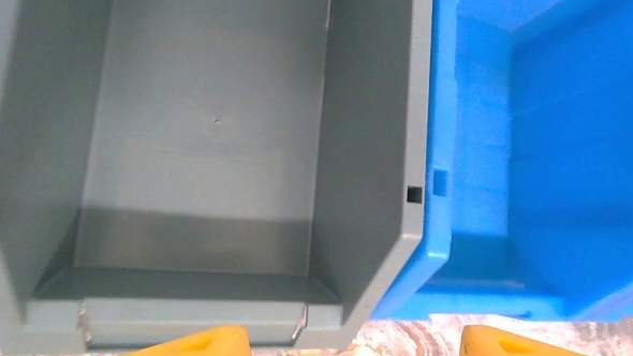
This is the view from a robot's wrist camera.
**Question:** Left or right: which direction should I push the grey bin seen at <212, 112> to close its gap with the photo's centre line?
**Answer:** right

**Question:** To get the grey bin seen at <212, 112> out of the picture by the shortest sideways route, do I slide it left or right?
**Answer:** left

